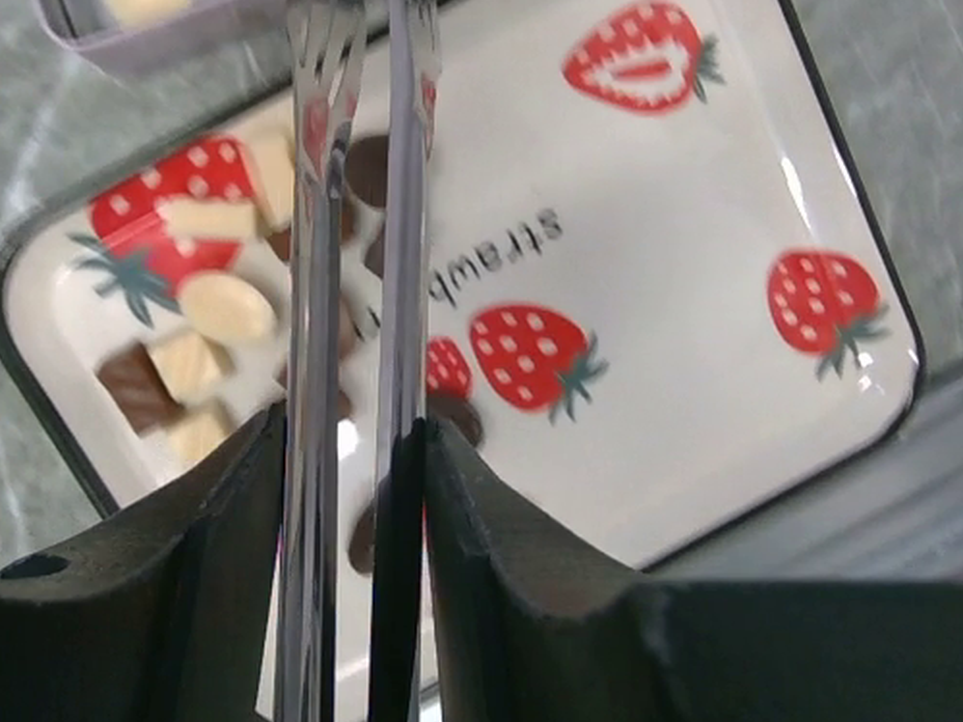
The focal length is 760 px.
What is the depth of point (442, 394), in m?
0.336
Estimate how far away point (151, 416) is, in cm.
31.1
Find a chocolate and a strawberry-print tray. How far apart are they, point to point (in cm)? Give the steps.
Chocolate: at (128, 375), depth ~ 30.8 cm
Strawberry-print tray: at (672, 331), depth ~ 34.0 cm
Gap in the image plane ~ 23.5 cm
Depth gap = 34.0 - 30.8 = 3.2 cm
Total distance = sqrt(gap in the image plane**2 + depth gap**2) = sqrt(23.5**2 + 3.2**2) = 23.7 cm
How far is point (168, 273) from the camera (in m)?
0.317
